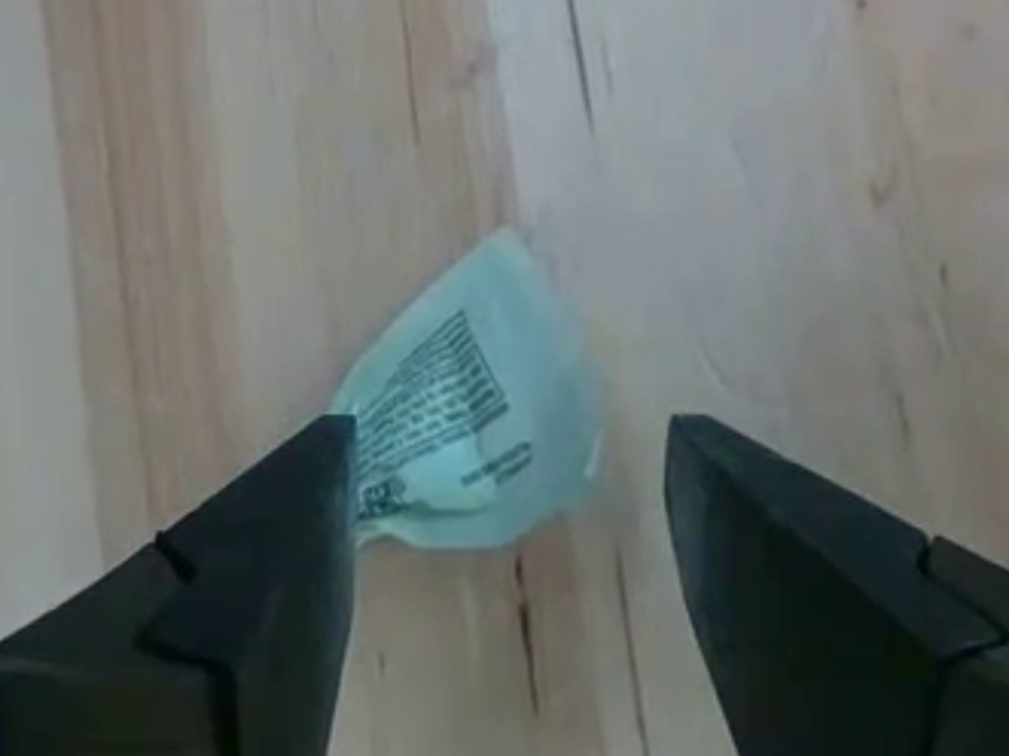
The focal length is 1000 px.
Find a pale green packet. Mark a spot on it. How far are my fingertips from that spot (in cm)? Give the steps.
Where the fingertips would meet: pixel (534, 469), depth ≈ 10.9 cm
Pale green packet: pixel (467, 394), depth ≈ 11.9 cm
Ahead = object depth − fingertip depth = 11.9 − 10.9 = 1.0 cm
Right of the fingertips ≈ -0.7 cm
Down from the fingertips ≈ -0.7 cm
Distance = √(ahead² + right² + down²) = √(1.0² + (-0.7)² + (-0.7)²) = 1.4 cm
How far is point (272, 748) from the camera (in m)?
0.070
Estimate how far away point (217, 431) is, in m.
0.139
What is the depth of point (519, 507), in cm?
11.8
